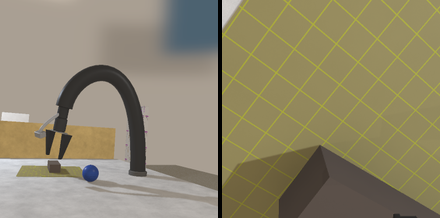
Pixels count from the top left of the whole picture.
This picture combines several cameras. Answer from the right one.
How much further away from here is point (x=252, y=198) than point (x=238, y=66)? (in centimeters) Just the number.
3.0
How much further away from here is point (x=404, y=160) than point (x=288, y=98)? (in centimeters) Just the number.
2.9
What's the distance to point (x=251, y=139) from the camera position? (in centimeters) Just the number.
17.1
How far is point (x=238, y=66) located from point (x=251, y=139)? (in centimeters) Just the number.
4.6
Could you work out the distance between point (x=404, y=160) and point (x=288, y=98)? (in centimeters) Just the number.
9.2
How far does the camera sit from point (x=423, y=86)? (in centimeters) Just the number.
17.9
